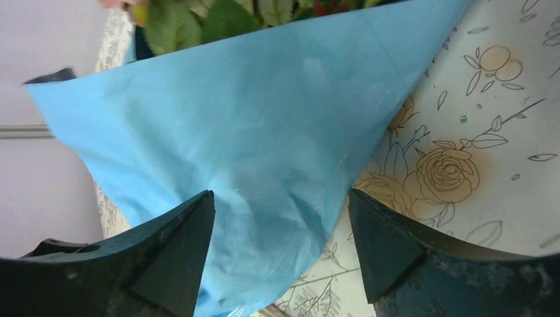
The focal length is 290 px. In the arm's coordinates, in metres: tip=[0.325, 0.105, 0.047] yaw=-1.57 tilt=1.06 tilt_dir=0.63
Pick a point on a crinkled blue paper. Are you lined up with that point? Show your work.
Crinkled blue paper: at (247, 117)
Where the gripper would land if it went straight down: (283, 196)
Gap right in the image ≈ 0.002 m
Gap up in the image ≈ 0.040 m
Image right, in the arm's axes = (cos(yaw), sin(yaw)) = (cos(-1.57), sin(-1.57)) = (0.001, -1.000)
Image up, in the arm's axes = (-sin(yaw), cos(yaw)) = (1.000, 0.001)
Move = gap right × image right + gap up × image up = 0.002 × (0.001, -1.000) + 0.040 × (1.000, 0.001) = (0.040, -0.002) m
Goal = tip + move = (0.325, 0.105) + (0.040, -0.002) = (0.365, 0.103) m
Distance to move = √(0.040² + (-0.002)²) = 0.040 m
Lined up (within 0.02 m)? 0.040 ≥ 0.02, so no
